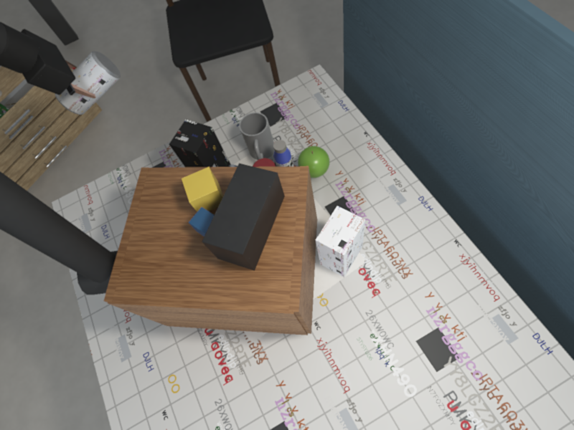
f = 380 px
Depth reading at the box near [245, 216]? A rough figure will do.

About 23 in

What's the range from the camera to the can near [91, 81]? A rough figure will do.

About 29 in

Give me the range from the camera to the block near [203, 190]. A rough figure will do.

About 26 in

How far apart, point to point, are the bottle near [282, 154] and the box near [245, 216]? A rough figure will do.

About 14 in

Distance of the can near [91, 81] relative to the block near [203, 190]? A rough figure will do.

About 13 in

